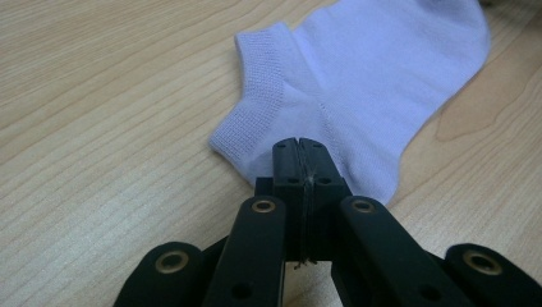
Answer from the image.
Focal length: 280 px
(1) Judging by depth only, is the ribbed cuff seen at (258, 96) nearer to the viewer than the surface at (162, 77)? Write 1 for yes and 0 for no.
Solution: 1
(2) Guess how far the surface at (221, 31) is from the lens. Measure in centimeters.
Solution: The depth is 14.8 centimeters.
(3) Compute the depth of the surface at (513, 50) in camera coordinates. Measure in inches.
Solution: About 6.1 inches.
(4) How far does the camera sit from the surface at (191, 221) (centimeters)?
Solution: Roughly 10.4 centimeters.
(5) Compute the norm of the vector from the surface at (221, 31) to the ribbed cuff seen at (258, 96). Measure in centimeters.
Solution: Just about 6.2 centimeters.
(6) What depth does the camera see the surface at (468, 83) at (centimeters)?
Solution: Close to 14.3 centimeters.
